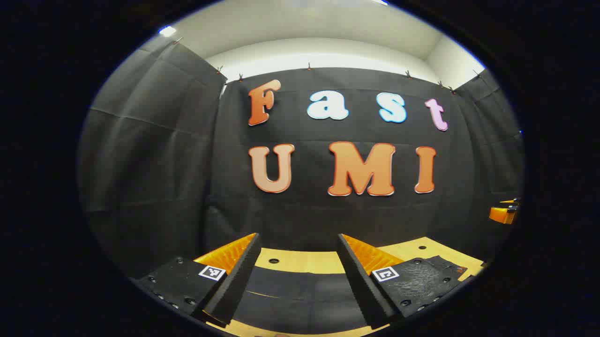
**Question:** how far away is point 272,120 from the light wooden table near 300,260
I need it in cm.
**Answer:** Approx. 97.1 cm.

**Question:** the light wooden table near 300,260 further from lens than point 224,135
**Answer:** No.

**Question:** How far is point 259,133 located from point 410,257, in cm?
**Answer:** Approx. 119.3 cm.

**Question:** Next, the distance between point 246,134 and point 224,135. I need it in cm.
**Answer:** Approx. 18.1 cm.

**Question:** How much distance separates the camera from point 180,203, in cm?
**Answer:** Approx. 65.5 cm.

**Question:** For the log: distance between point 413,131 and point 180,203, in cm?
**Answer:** Approx. 147.0 cm.

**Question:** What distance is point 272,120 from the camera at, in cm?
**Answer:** Approx. 90.1 cm.

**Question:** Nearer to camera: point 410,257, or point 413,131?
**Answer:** Point 410,257.

